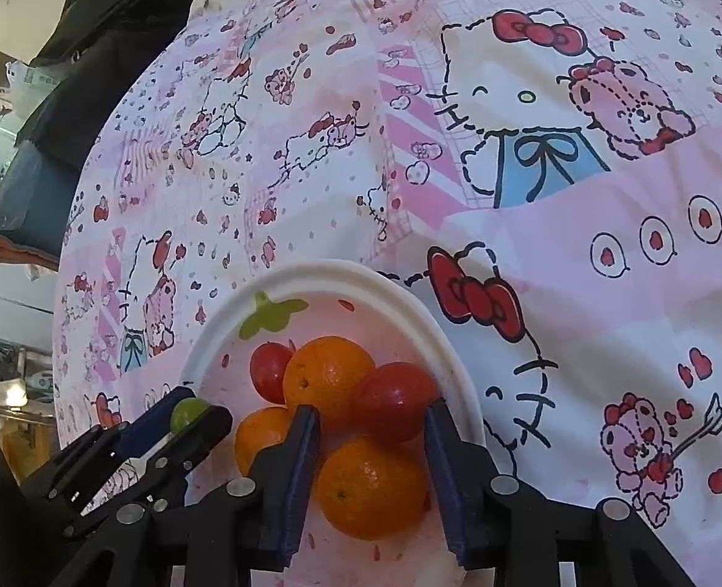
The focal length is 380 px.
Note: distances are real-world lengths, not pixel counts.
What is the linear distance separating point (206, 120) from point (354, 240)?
0.855 feet

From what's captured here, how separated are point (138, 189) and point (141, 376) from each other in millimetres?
215

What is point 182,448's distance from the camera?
0.16 m

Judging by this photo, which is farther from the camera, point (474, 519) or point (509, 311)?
point (509, 311)

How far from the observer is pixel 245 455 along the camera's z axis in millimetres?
159

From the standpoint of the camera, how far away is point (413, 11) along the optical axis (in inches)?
8.50

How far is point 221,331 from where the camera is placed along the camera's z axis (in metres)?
0.22

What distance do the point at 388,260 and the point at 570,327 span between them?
3.29 inches

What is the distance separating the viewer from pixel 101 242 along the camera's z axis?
1.152ft

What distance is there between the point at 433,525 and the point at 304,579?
8.6 centimetres

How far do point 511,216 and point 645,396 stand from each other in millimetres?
85

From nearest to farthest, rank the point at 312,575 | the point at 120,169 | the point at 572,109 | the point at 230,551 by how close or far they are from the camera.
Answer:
the point at 230,551 < the point at 572,109 < the point at 312,575 < the point at 120,169

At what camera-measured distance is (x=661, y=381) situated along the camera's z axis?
0.314 ft

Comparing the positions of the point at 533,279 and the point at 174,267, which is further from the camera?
the point at 174,267

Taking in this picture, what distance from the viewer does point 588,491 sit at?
4.16 inches

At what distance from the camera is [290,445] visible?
0.308ft

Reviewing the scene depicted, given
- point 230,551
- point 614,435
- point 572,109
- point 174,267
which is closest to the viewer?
point 230,551

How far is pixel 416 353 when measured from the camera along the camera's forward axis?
0.15 m

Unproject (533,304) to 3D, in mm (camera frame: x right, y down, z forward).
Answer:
(61, 3, 124)

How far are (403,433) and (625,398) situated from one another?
3.23 inches

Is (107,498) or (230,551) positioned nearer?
(230,551)

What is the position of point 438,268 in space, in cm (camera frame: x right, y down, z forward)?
(3.1, -1.0, 15.2)

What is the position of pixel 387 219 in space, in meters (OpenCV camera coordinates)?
(0.012, -0.033, 0.169)
